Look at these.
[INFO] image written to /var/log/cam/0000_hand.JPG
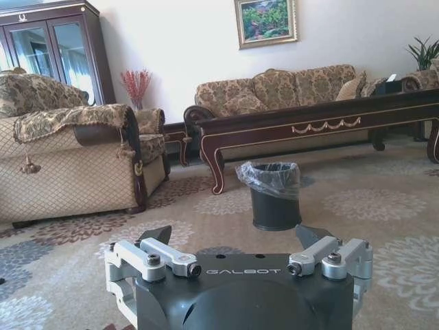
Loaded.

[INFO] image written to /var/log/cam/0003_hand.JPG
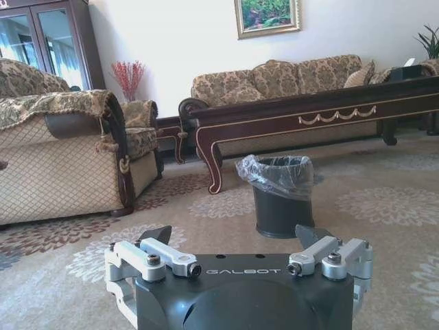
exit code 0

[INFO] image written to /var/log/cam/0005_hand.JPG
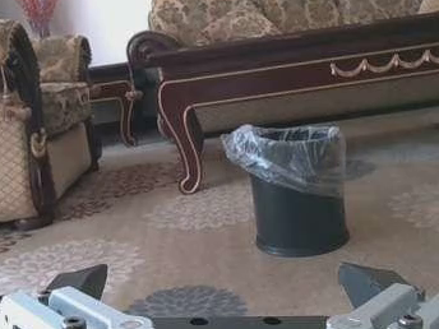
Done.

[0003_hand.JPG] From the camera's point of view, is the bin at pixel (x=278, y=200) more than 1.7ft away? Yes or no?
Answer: yes
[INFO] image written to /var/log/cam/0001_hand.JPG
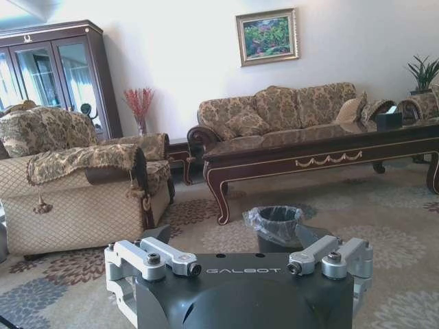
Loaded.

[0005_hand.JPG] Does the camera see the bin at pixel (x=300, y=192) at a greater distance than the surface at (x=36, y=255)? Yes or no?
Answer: no
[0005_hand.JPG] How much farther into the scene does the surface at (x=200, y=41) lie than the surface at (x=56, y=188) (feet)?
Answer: 3.8ft
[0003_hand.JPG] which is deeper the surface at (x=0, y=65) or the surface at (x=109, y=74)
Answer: the surface at (x=109, y=74)
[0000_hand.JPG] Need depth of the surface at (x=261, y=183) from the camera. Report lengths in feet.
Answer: 3.8ft
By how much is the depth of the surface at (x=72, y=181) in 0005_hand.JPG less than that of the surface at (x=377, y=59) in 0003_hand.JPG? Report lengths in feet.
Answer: 4.7ft
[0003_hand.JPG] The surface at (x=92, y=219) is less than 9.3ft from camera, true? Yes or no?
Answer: yes
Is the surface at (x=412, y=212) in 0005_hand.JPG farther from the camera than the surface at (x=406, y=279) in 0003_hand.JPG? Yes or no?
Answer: yes
